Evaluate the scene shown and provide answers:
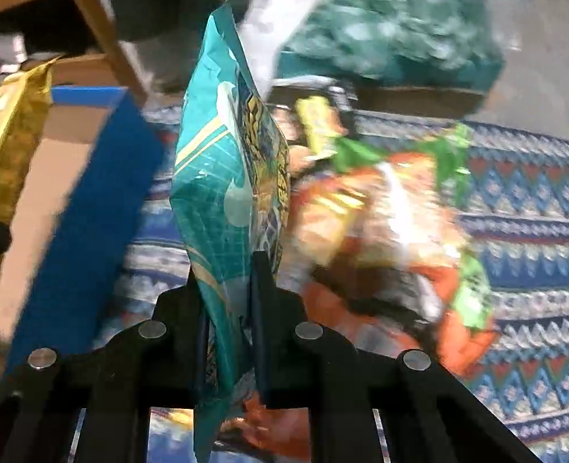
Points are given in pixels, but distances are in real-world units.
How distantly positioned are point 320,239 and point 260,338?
0.612 ft

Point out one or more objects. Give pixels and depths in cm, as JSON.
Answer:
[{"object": "teal bag", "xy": [226, 170], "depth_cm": 9.7}]

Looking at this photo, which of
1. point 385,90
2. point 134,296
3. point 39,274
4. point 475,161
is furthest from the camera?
point 385,90

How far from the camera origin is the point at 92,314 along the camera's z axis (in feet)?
0.973

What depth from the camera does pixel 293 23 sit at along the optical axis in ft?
1.383

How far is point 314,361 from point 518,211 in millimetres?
349

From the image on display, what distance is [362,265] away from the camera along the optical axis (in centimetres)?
26.0

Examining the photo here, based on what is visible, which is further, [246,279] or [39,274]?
[39,274]

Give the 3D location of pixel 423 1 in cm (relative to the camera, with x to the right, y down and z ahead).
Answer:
(19.3, -28.0, 36.2)

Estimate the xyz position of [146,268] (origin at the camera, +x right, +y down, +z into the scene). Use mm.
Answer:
(-128, 37, 317)

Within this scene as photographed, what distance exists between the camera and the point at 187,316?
0.092 metres

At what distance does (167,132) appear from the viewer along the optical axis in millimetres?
385

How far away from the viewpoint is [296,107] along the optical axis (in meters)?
0.337

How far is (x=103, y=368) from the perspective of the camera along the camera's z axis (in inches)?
2.59

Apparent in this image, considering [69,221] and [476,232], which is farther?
[476,232]

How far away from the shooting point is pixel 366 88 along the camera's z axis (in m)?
0.468

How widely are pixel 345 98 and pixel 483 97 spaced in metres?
0.297

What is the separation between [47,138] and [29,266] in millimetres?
197
